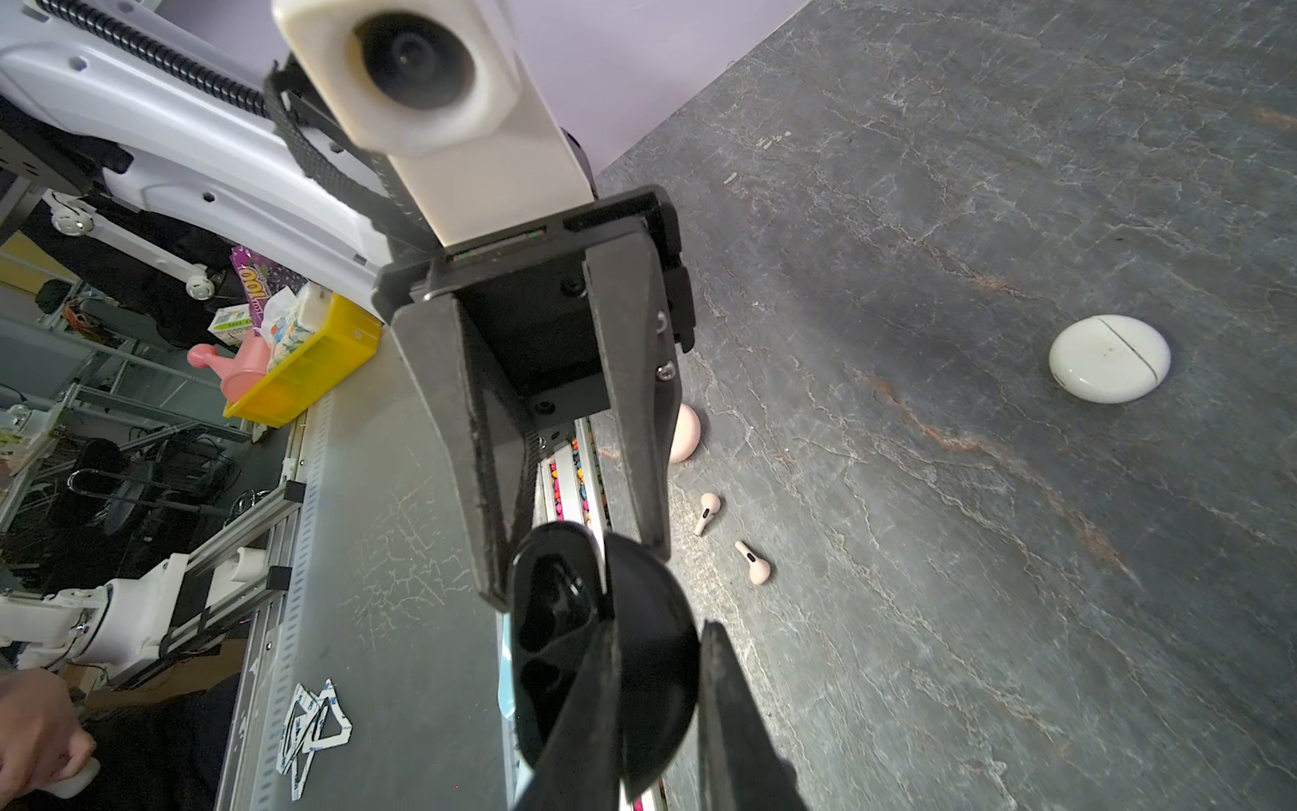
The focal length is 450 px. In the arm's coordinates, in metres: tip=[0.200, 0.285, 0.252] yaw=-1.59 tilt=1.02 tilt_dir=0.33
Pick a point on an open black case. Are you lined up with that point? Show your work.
Open black case: pixel (554, 617)
Spot straight below the gripper: (654, 653)
Gap right in the picture ~ -0.018 m
Gap up in the picture ~ 0.006 m
Picture right, in the arm's axes = (cos(yaw), sin(yaw)) = (cos(-1.59), sin(-1.59)) = (-0.019, -1.000)
Picture up, in the arm's axes = (-sin(yaw), cos(yaw)) = (1.000, -0.019)
Move = gap right * picture right + gap up * picture up = -0.018 * (-0.019, -1.000) + 0.006 * (1.000, -0.019) = (0.006, 0.018) m
Target = tip + move = (0.200, 0.285) + (0.006, 0.018) = (0.206, 0.303) m
Length of the move = sqrt(0.006**2 + 0.018**2) = 0.019 m
Lined up (within 0.02 m)? 0.019 < 0.02, so yes
